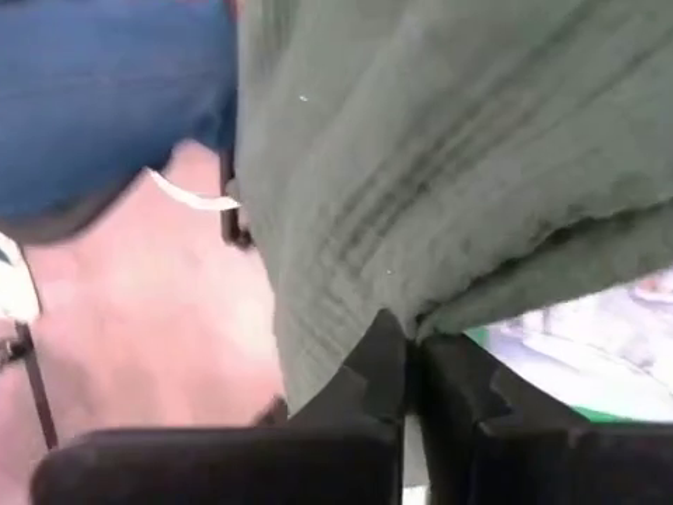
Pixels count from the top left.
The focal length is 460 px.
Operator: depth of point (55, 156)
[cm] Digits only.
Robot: 50.4
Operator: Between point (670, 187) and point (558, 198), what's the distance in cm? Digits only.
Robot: 2.2
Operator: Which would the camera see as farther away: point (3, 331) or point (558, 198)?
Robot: point (3, 331)
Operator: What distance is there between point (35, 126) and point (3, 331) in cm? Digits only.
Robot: 168.4
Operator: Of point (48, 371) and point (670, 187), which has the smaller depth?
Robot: point (670, 187)
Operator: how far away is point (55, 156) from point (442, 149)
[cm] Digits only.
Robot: 51.8
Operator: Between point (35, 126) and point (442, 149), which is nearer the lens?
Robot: point (442, 149)
